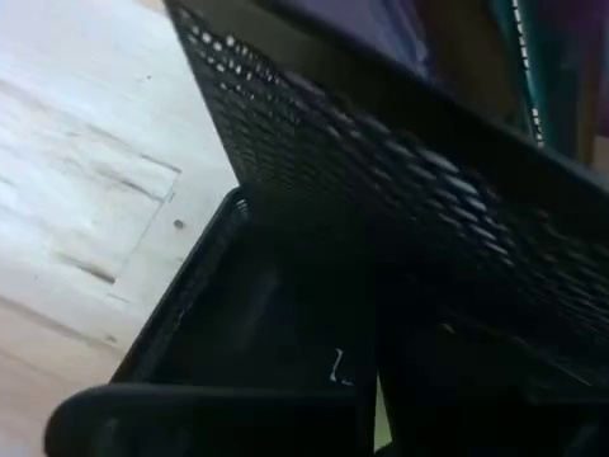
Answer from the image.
<question>What depth does the camera see the spot at pixel <128, 183> at in centimetres? Round it. Return JSON.</question>
<answer>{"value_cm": 13}</answer>
<question>Depth check: is the spot at pixel <410, 359> in front of the spot at pixel <58, 211> from the camera's point of view? Return JSON.</question>
<answer>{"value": true}</answer>
<question>Estimate the real-world distance between the spot at pixel <18, 263> and the spot at pixel <22, 22>. In centimetres, please. Round it. Return JSON.</question>
<answer>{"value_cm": 8}</answer>
<question>How far off is the spot at pixel <18, 263> from whoever took this picture in centimetres? Round it. Return JSON.</question>
<answer>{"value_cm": 12}</answer>
<question>Tell me the distance from the viewpoint to the spot at pixel <45, 158>. In centimetres, please. Round it. Return JSON.</question>
<answer>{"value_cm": 13}</answer>
<question>How far off is the spot at pixel <22, 22> from whoever took this picture in centimetres? Round it. Return JSON.</question>
<answer>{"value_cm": 13}</answer>
<question>Could you work out the distance between the spot at pixel <150, 100> and the spot at pixel <410, 359> in centimetres? Round it. Return JSON.</question>
<answer>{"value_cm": 11}</answer>
<question>Check whether the distance from the camera to the spot at pixel <150, 100> is below 9cm. Return JSON.</question>
<answer>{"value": false}</answer>
